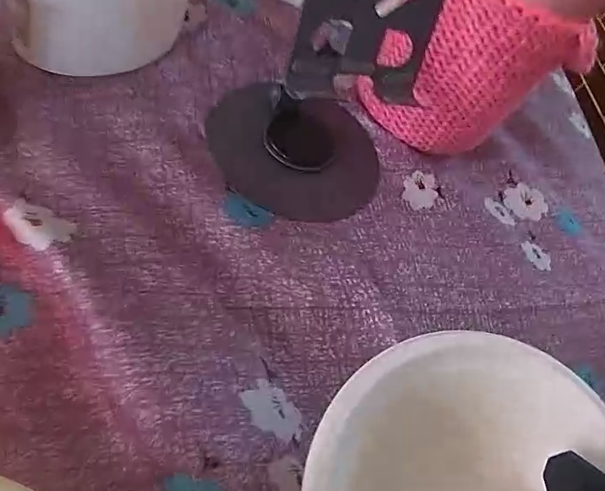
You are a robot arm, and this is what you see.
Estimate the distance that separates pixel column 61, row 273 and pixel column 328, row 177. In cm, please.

About 12.7 cm.

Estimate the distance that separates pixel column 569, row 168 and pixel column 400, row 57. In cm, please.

About 17.6 cm.

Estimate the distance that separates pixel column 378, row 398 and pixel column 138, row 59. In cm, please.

About 18.3 cm.

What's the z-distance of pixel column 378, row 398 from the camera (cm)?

Looks like 15.7 cm.

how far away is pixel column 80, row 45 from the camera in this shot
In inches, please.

I'd say 8.0 in.

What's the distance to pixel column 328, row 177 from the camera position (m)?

Estimated at 0.239 m.

